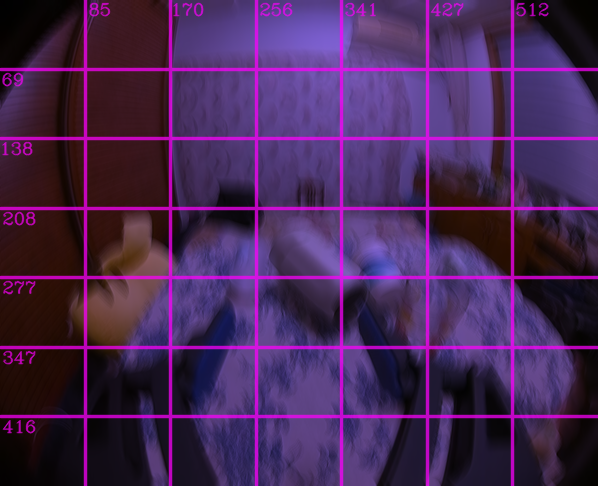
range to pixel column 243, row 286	32 centimeters.
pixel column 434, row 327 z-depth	16 centimeters.
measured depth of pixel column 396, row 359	7 centimeters.
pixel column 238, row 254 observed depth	34 centimeters.
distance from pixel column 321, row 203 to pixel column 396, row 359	218 centimeters.
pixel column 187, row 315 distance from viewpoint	29 centimeters.
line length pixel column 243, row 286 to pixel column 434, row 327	25 centimeters.
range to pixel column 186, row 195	208 centimeters.
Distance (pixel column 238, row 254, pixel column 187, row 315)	12 centimeters.
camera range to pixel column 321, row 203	219 centimeters.
